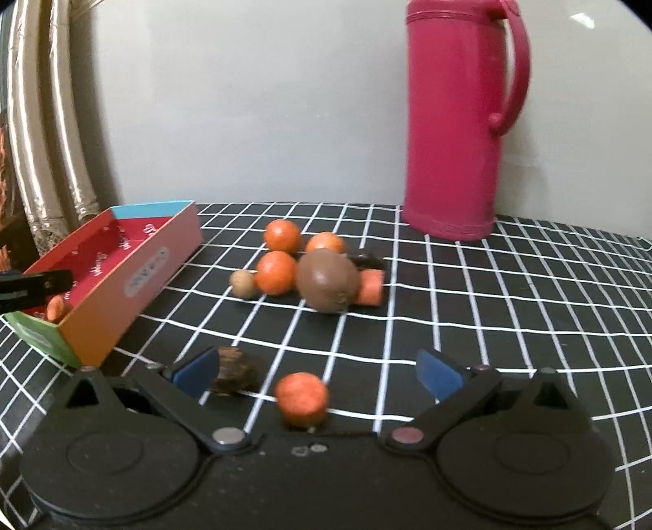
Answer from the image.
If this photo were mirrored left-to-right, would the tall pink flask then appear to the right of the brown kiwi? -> No.
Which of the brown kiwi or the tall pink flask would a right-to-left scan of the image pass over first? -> The tall pink flask.
